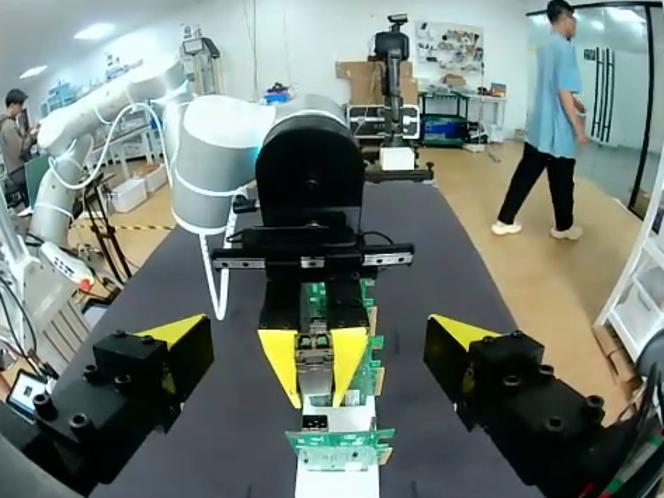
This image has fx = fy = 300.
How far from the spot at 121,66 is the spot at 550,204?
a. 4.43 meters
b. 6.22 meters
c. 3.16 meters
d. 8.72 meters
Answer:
b. 6.22 meters
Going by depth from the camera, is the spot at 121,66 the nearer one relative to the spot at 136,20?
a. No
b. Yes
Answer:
a. No
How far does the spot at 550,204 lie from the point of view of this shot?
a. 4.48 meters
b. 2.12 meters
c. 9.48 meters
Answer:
b. 2.12 meters
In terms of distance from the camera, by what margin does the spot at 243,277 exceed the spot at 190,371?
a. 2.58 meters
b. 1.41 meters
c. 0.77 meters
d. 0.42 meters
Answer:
d. 0.42 meters
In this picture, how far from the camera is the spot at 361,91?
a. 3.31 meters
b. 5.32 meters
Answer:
a. 3.31 meters
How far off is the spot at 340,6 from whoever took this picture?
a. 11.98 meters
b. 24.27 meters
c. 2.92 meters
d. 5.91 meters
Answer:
c. 2.92 meters
